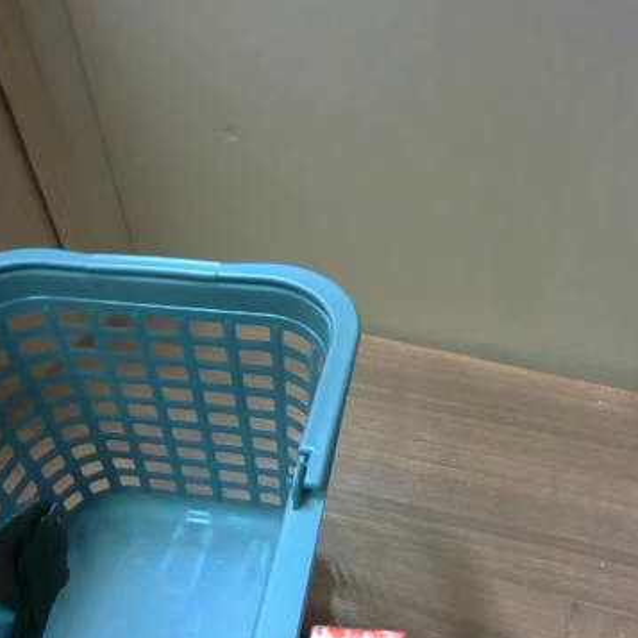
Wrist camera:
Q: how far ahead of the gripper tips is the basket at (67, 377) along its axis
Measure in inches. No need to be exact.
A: approx. 13 inches
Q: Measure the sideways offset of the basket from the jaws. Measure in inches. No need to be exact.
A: 9 inches to the left
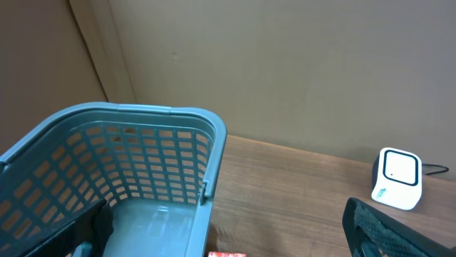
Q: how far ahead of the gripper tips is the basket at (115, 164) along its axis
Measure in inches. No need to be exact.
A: approx. 13 inches
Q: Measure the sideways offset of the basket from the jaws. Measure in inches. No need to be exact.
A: 9 inches to the left
